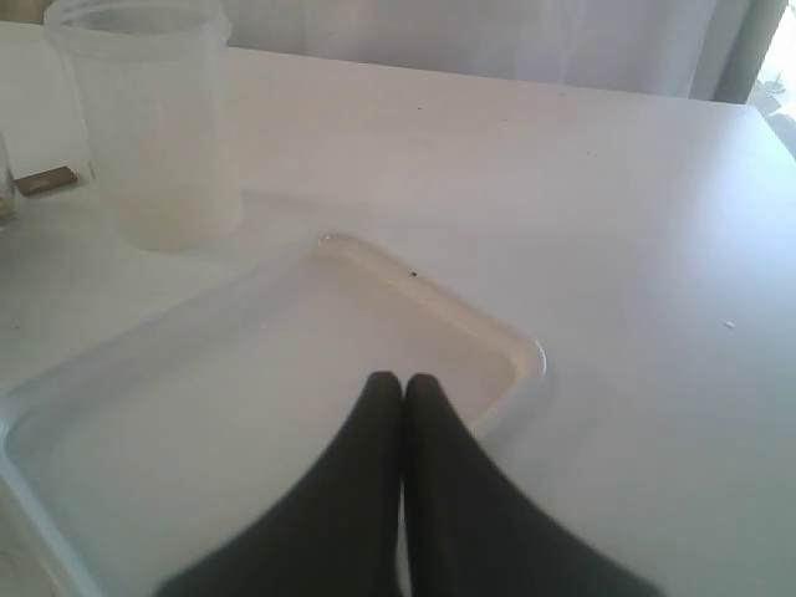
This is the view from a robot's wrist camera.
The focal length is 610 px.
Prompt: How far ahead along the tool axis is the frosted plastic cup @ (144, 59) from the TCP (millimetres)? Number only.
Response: 218

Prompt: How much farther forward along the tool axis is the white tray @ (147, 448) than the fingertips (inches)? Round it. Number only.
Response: 5

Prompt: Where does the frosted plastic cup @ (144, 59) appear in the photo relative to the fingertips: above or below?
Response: above

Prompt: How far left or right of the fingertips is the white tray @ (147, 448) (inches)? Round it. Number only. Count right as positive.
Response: -4

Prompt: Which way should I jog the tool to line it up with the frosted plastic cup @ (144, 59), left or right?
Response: left

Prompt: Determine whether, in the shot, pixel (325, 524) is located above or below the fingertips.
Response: below

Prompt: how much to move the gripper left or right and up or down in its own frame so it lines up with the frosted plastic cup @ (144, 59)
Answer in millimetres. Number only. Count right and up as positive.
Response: (-121, 66)

